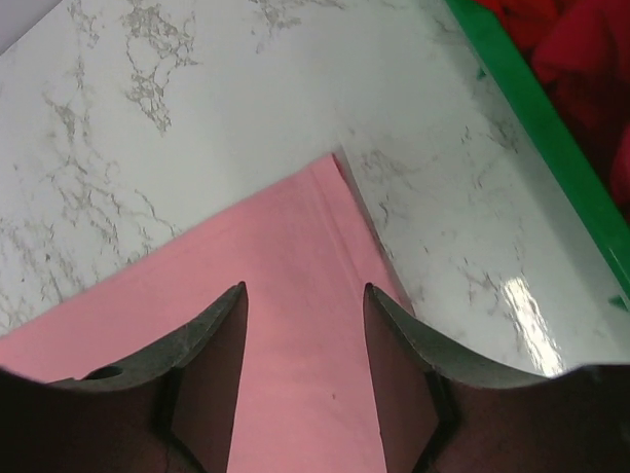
### The surface at (502, 231) and the surface at (62, 115): which is further from the camera?
the surface at (62, 115)

### Depth reading at the surface at (190, 348)? Report lengths in m. Round it.
0.09 m

### How far away does the surface at (577, 284) sit from the point where this was shot? Report lengths in m. Round it.
0.20 m

### Camera-to-surface at (538, 146) range? Report lengths in m. Round it.
0.15 m

### Where along the depth axis is the surface at (233, 130), counting from the camera? Report lengths in m. Round it.
0.26 m

### Tell me the distance between the surface at (502, 231) and the surface at (577, 284). Report lengths in m. Round it.
0.04 m

### Q: distance between the surface at (567, 281) and the surface at (538, 146)? Report lengths in m. Round it.
0.09 m

### How far does the camera sit from the surface at (567, 281)? Report lengths in m. Round it.
0.20 m

